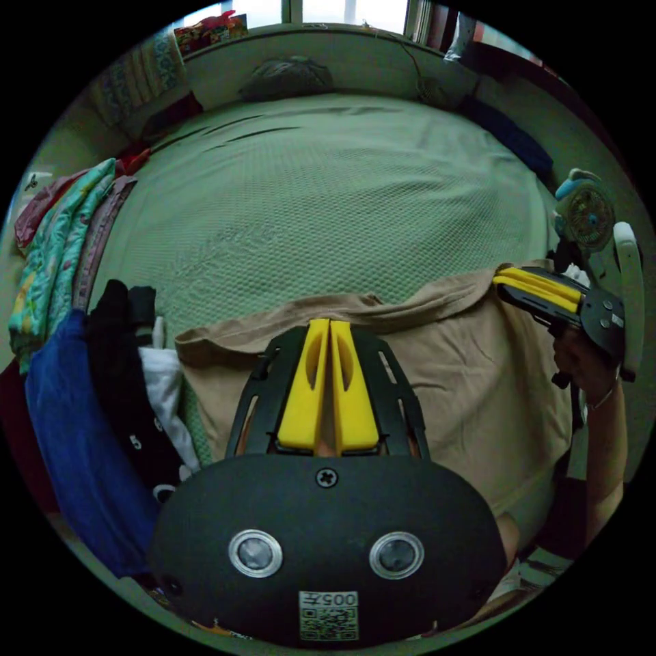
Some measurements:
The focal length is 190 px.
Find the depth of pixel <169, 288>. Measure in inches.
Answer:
9.7
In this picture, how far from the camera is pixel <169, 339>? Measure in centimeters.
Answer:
21.6
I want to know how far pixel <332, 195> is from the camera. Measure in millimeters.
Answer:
293
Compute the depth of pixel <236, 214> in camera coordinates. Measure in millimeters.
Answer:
282
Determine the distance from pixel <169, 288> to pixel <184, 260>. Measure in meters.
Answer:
0.057
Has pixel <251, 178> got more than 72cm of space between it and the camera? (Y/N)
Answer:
N
